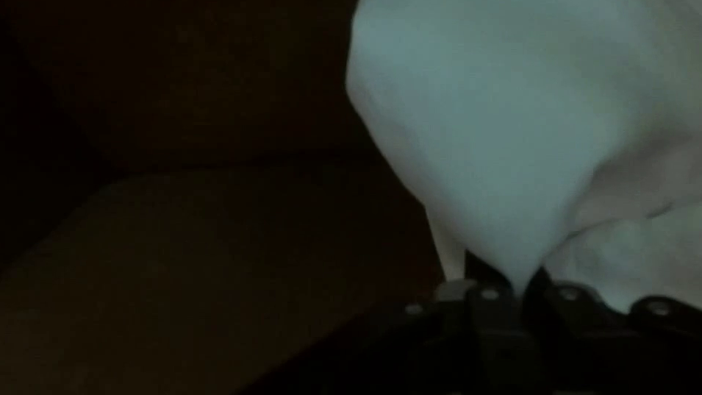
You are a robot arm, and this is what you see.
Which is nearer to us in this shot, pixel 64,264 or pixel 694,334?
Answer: pixel 694,334
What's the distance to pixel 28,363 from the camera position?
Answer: 53.8 cm
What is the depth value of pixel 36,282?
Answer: 62.6 cm
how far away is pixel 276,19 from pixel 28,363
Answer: 40.4 cm
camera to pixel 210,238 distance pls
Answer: 58.3 cm
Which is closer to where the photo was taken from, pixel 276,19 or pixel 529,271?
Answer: pixel 529,271
